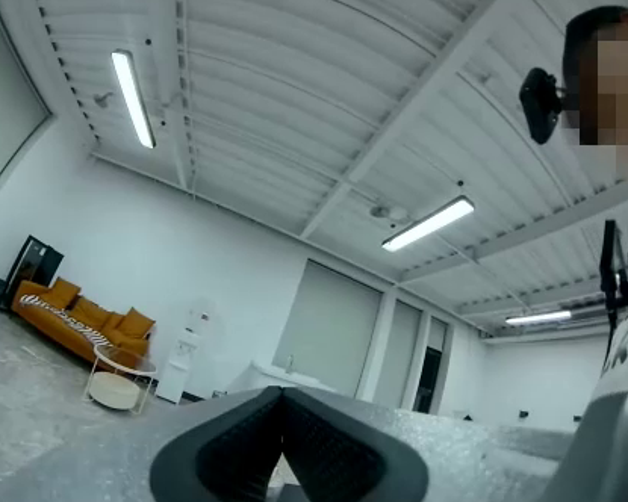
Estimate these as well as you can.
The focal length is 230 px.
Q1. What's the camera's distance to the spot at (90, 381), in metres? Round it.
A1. 1.23 m.

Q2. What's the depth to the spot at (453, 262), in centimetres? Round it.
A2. 312 cm.

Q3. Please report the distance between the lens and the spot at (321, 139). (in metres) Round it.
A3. 2.18 m.

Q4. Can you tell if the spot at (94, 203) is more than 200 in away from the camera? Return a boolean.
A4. False

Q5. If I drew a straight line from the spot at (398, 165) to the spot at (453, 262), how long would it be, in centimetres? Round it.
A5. 179 cm.

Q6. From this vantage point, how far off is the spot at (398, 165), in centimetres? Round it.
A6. 219 cm.

